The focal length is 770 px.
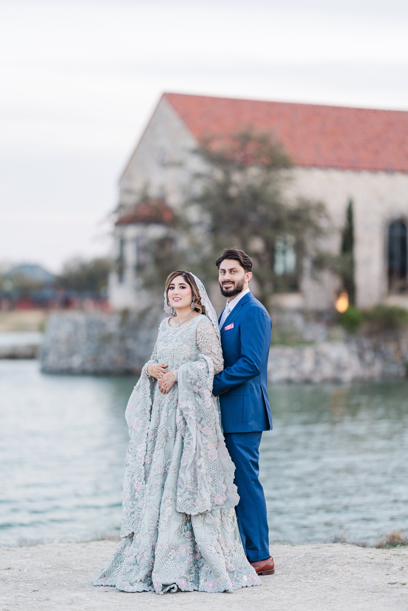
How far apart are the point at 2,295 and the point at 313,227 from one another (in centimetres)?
5350

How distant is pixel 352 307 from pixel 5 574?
25.0 metres

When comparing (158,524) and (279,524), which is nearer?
(158,524)

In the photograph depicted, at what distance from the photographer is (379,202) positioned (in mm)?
30594

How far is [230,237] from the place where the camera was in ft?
87.2

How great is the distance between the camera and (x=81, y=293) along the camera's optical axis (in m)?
68.9

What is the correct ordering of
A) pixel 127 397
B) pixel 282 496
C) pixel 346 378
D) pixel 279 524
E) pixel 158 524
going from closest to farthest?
pixel 158 524 < pixel 279 524 < pixel 282 496 < pixel 127 397 < pixel 346 378

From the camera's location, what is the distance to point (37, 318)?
6788 cm

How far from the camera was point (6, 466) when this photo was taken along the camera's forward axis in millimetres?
12664

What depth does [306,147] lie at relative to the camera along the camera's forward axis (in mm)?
30719

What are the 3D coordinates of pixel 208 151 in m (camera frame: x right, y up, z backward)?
(0.16, 5.32, -26.48)

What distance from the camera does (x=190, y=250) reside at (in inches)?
1018

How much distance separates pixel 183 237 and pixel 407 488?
17.6 meters

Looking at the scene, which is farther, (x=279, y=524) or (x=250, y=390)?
(x=279, y=524)

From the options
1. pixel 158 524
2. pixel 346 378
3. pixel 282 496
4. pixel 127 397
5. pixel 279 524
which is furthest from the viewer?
pixel 346 378

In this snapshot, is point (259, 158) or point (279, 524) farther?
point (259, 158)

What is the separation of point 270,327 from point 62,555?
2.44 meters

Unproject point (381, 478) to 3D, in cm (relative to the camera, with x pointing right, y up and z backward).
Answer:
(257, -251, -1109)

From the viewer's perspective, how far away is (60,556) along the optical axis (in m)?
5.85

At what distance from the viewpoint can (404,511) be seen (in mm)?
8930

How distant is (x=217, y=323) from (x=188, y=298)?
0.85 feet

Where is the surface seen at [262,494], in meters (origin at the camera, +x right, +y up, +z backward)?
(0.39, -1.27, -5.13)

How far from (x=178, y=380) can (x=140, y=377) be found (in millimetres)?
351
